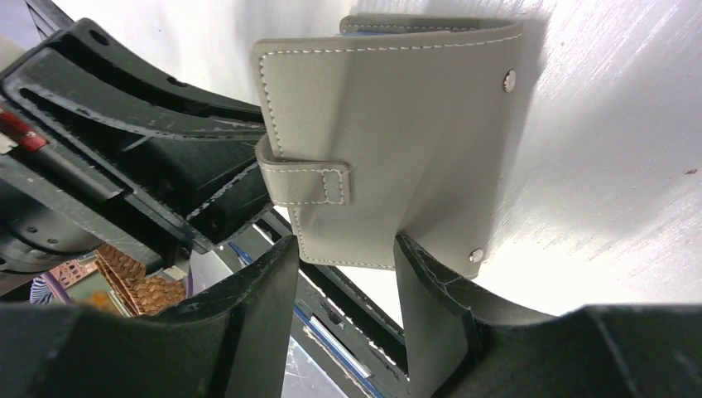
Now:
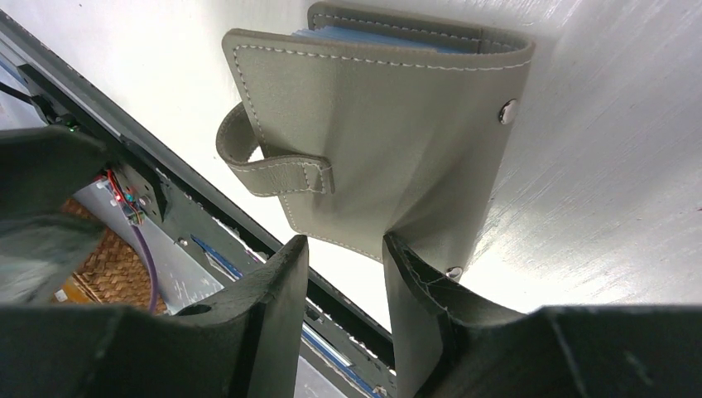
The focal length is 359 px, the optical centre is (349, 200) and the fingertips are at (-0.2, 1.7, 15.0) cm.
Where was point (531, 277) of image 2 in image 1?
[541, 258]
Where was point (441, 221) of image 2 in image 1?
[455, 205]
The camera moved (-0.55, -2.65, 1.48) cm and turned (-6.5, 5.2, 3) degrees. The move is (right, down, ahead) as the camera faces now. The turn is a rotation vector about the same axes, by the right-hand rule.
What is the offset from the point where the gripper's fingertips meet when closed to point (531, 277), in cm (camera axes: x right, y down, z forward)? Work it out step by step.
Match in image 1: (541, 258)
Lens distortion: small
Corrected for the turn = (541, 258) rotated by (6.5, -5.2, -3) degrees = (501, 206)
Parallax in y = 206 − 277 = -71 px
Pixels from centre = 206 − 200 = 6 px
Depth = (focal length × move down − pixels from centre × move ahead) / parallax = (359 × (-2.65) − 6 × 1.48) / (-71) = (-951.35 − 8.88) / (-71) = -960.23 / (-71) = 13.5 cm
Right of the camera = (x − centre x) × depth / focal length = (531 − 349) × 13.5 / 359 = 6.8 cm
Down from the camera = (y − centre y) × depth / focal length = (277 − 200) × 13.5 / 359 = 2.9 cm
Offset = (right, down, depth) − fingertips = (6.8, 2.9, 13.5) − (-0.2, 1.7, 15.0) = (7.0, 1.2, -1.5) cm
Between the fingers? no
